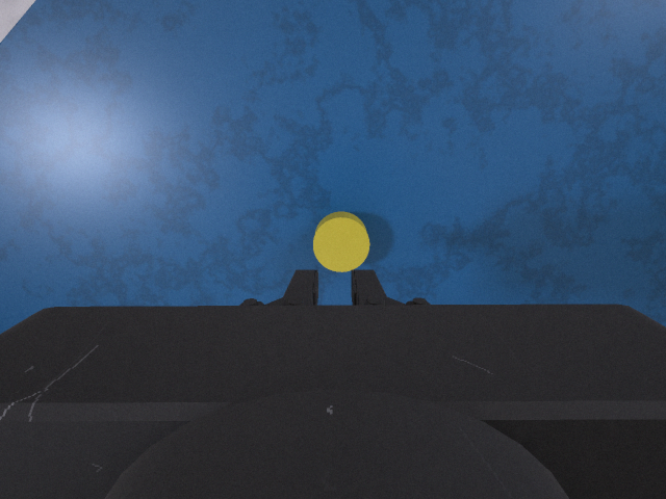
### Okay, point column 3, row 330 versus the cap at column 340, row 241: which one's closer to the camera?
The cap at column 340, row 241

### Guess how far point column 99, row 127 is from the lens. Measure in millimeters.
~240 mm

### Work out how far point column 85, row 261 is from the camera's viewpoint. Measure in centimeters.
~26.6 cm

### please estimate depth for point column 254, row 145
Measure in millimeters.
~242 mm

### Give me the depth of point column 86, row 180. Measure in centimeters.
~25.0 cm

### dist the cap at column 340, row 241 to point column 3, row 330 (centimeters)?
~27.1 cm

